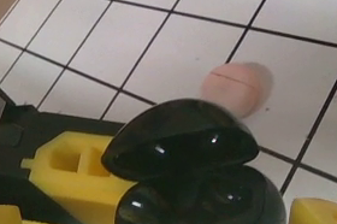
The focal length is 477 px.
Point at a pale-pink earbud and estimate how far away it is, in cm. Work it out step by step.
Position in the image: (236, 84)
Endpoints: (212, 71), (266, 100)
Size in the image = sqrt((266 - 212)**2 + (100 - 71)**2) = 61 px
Actual size ~ 5.0 cm
Distance = focal length * actual size / size in the image = 477 * 5.0 / 61 = 39.1 cm
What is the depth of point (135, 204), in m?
0.133
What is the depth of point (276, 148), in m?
0.351
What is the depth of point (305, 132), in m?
0.345
